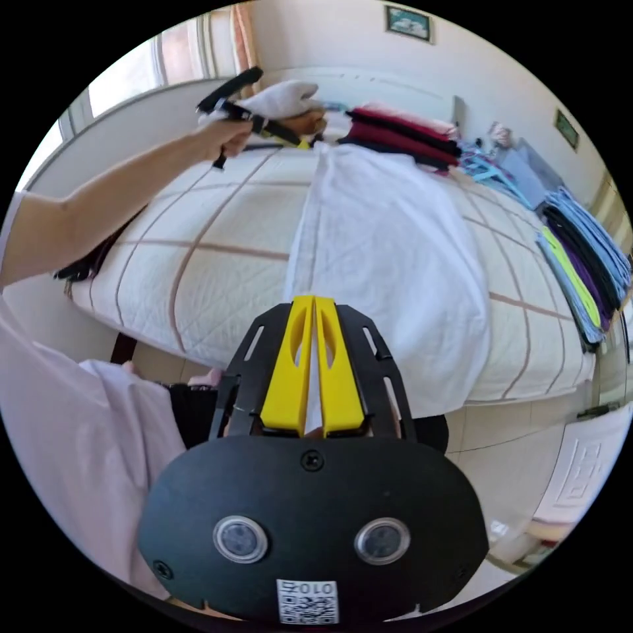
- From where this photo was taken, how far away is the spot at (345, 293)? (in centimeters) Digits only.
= 18.9
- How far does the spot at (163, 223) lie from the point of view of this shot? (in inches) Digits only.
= 11.1
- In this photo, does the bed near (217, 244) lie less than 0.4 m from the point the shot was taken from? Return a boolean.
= true
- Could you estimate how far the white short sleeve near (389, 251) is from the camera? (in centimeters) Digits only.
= 21.2
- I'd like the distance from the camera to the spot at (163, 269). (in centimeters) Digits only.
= 23.7
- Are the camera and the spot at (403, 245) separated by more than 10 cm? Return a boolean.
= true
